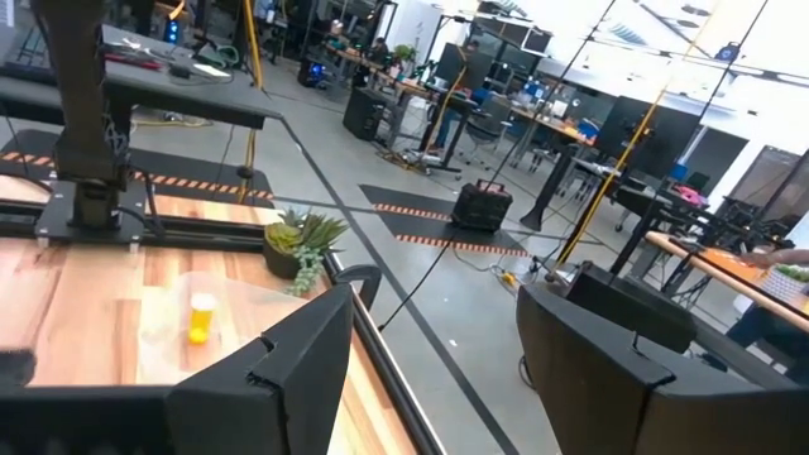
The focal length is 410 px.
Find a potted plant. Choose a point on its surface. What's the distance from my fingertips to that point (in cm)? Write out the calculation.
Where the fingertips would meet: pixel (440, 299), depth: about 10.9 cm
Potted plant: pixel (298, 238), depth: about 69.7 cm
Forward = object depth - fingertip depth = 69.7 - 10.9 = 58.8 cm
Right of the fingertips: about -18.2 cm
Down from the fingertips: about -0.4 cm
Total distance = sqrt(forward^2 + right^2 + down^2) = sqrt(58.8^2 + (-18.2)^2 + (-0.4)^2) = 61.6 cm
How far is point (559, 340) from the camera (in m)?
0.084
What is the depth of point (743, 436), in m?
0.045
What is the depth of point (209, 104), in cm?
101.5
